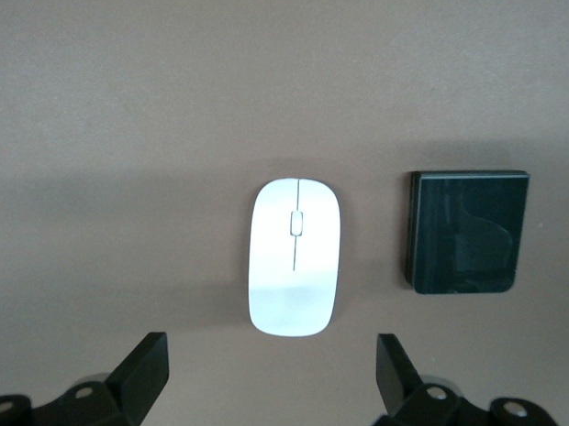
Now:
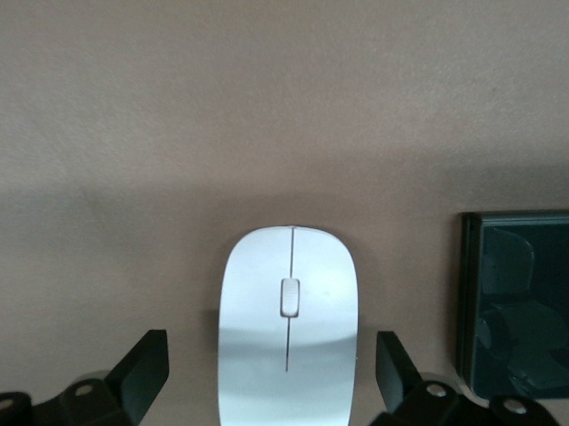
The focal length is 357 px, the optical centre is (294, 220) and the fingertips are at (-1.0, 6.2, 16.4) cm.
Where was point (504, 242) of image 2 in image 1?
[434, 189]
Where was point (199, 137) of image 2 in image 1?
[236, 118]
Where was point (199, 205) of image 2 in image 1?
[234, 164]
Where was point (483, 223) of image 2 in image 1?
[421, 177]
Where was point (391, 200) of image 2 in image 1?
[363, 162]
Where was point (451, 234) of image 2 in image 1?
[403, 185]
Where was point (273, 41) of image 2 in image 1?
[286, 54]
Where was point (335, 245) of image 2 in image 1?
[326, 190]
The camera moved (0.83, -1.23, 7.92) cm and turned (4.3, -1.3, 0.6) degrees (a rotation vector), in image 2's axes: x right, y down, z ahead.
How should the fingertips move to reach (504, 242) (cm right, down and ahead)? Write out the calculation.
Match in image 1: (434, 189)
Lens distortion: small
Corrected for the turn = (434, 189) rotated by (-4.3, 1.3, -0.6) degrees = (443, 214)
Disparity in x = 443 - 504 = -61 px
Pixels from centre = 443 - 294 = 149 px
Depth = (focal length · move right - pixels from centre · move ahead) / disparity = (357 · 0.83 - 149 · 7.92) / (-61) = (296.31 - 1180.08) / (-61) = -883.77 / (-61) = 14.5 cm
Right of the camera = (x - centre x) · depth / focal length = (504 - 294) · 14.5 / 357 = 8.5 cm
Down from the camera = (y - centre y) · depth / focal length = (242 - 220) · 14.5 / 357 = 0.9 cm
Offset = (right, down, depth) - fingertips = (8.5, 0.9, 14.5) - (-1.0, 6.2, 16.4) = (9.5, -5.3, -1.9) cm
Is that point where the fingertips would close? no
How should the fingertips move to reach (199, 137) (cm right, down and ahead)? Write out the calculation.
Match in image 1: (236, 118)
Lens distortion: small
Corrected for the turn = (236, 118) rotated by (-4.3, 1.3, -0.6) degrees = (244, 147)
Disparity in x = 244 - 199 = 45 px
Pixels from centre = 244 - 294 = -50 px
Depth = (focal length · move right - pixels from centre · move ahead) / disparity = (357 · 0.83 - (-50) · 7.92) / 45 = (296.31 - (-396)) / 45 = 692.31 / 45 = 15.4 cm
Right of the camera = (x - centre x) · depth / focal length = (199 - 294) · 15.4 / 357 = -4.1 cm
Down from the camera = (y - centre y) · depth / focal length = (137 - 220) · 15.4 / 357 = -3.6 cm
Offset = (right, down, depth) - fingertips = (-4.1, -3.6, 15.4) - (-1.0, 6.2, 16.4) = (-3.1, -9.8, -1.0) cm
Is that point where the fingertips would close? no
